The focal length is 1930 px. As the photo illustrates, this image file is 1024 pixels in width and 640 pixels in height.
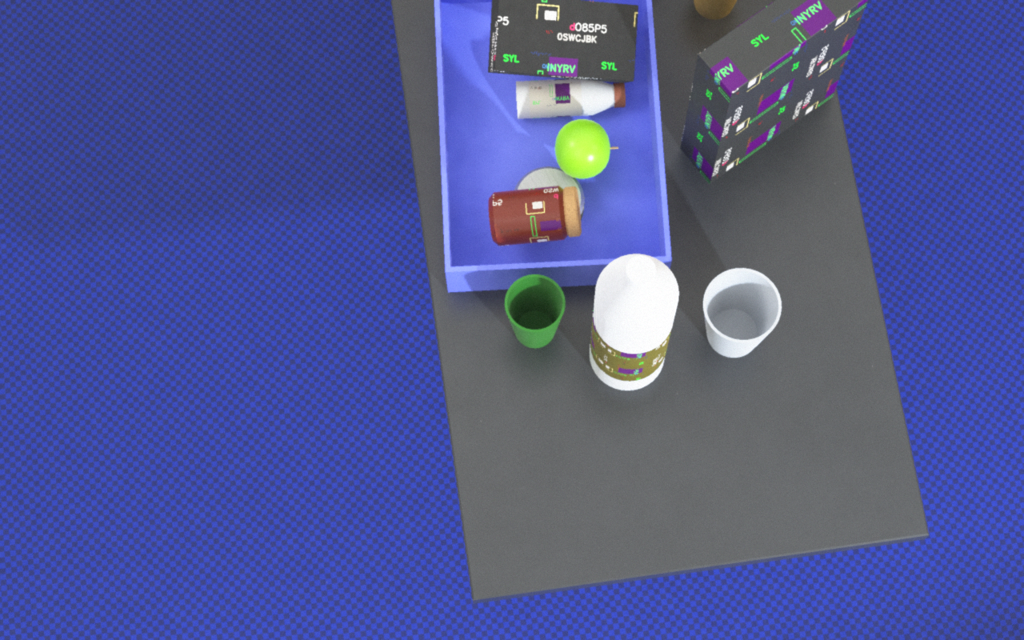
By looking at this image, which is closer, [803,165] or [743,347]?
[743,347]

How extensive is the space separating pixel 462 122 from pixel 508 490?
1.501 feet

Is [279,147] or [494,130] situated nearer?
[494,130]

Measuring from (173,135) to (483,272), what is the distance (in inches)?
37.37

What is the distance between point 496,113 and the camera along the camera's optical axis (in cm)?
234.6

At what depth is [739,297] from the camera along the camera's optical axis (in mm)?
2237

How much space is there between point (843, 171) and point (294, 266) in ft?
3.135

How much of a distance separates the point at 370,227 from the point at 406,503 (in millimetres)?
433

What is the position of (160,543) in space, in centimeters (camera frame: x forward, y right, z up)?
(280.7, -51.2, -32.6)

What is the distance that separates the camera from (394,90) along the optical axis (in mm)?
3013

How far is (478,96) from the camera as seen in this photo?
235.2 cm

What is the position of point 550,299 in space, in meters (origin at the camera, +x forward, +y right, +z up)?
(2.222, 0.045, 0.024)

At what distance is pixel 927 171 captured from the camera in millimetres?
2963

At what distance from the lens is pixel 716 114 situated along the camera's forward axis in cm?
214.4

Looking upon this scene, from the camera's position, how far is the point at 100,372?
9.463ft

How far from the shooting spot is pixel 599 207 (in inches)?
90.88

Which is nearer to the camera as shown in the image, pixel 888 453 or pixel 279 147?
pixel 888 453
